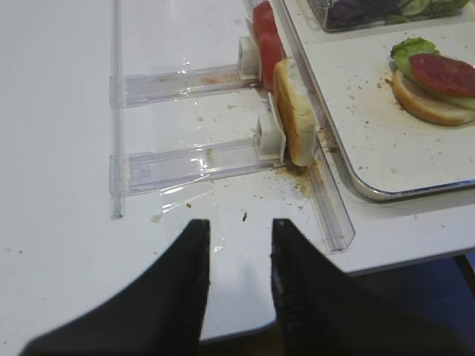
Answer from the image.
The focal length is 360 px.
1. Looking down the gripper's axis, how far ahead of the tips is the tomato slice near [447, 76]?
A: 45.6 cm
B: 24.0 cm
B
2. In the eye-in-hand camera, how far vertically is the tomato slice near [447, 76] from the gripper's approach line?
1.9 cm up
